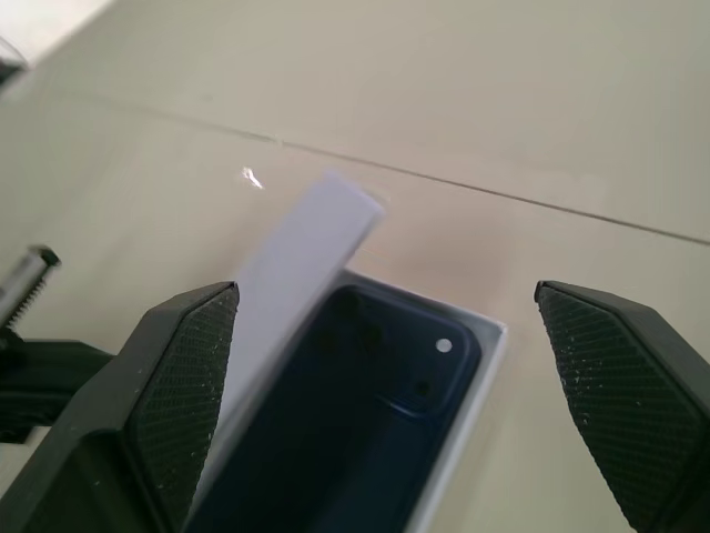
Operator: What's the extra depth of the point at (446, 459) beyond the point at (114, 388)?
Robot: 11.4cm
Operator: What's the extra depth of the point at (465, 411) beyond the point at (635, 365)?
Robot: 11.5cm
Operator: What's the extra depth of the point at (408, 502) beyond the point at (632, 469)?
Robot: 9.8cm
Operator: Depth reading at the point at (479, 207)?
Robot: 24.5cm
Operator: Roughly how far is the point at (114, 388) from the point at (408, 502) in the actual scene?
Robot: 14.2cm
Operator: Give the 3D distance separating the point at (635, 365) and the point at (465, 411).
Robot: 12.4cm
